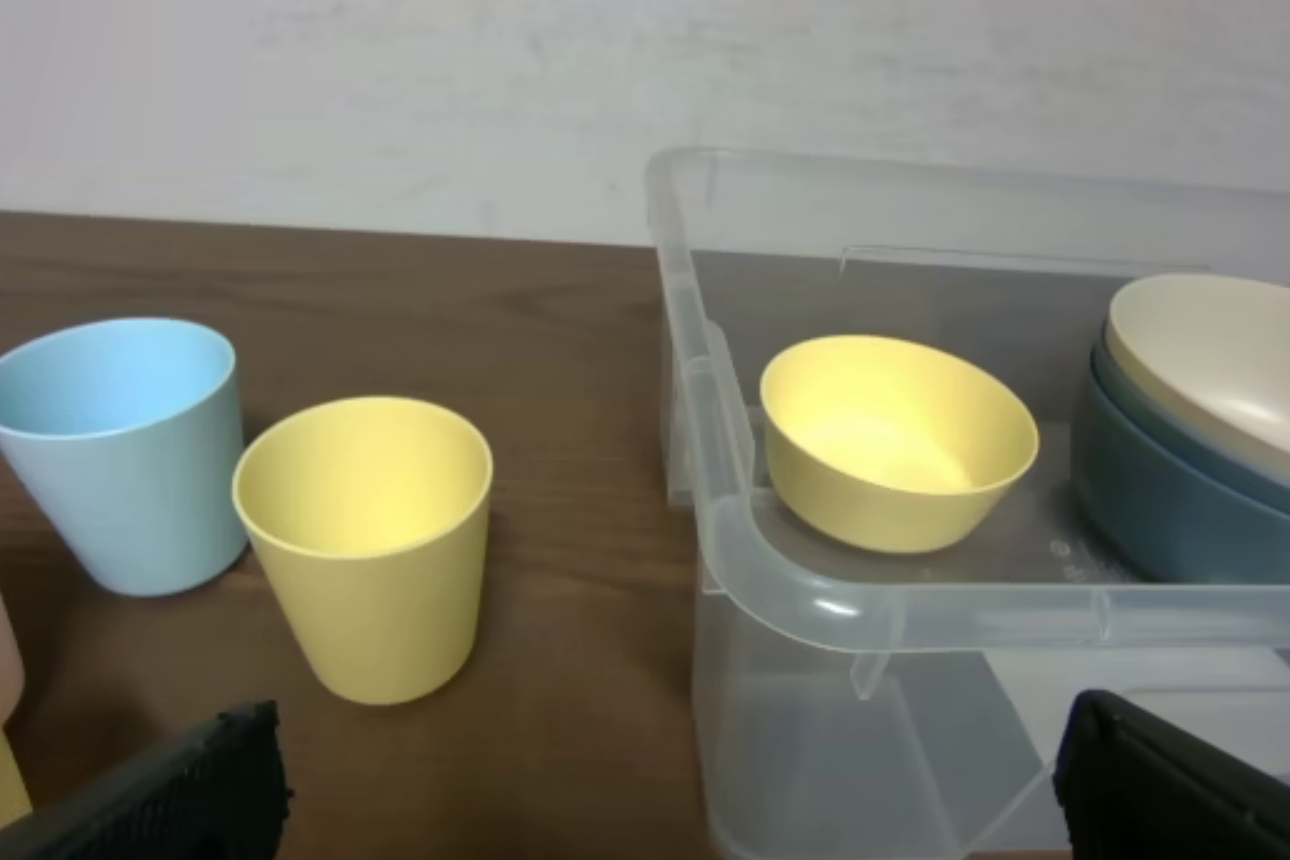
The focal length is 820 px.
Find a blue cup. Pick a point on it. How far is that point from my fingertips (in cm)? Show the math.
Where the fingertips would meet: at (647, 739), depth: about 9.5 cm
Blue cup: at (108, 401), depth: about 31.0 cm
Forward = object depth - fingertip depth = 31.0 - 9.5 = 21.5 cm
Right of the fingertips: about -20.9 cm
Down from the fingertips: about -5.3 cm
Distance = sqrt(forward^2 + right^2 + down^2) = sqrt(21.5^2 + (-20.9)^2 + (-5.3)^2) = 30.4 cm
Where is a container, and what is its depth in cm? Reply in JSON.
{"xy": [858, 633], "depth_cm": 15.6}
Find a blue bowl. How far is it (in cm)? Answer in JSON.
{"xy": [1203, 536], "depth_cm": 30.6}
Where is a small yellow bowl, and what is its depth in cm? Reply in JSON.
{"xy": [903, 436], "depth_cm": 40.4}
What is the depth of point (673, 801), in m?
0.260
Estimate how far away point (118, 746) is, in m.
0.260
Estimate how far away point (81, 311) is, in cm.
48.1
